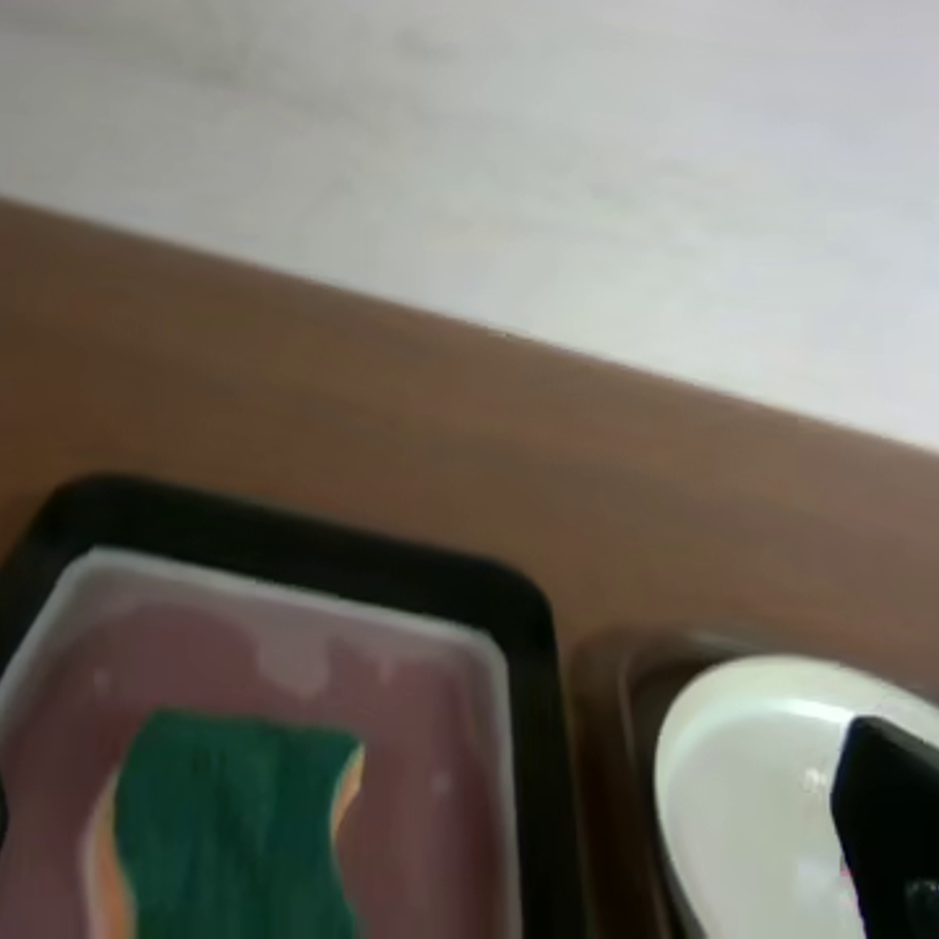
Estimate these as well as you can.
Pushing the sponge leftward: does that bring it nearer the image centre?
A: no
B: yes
A
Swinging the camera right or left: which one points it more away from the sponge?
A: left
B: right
B
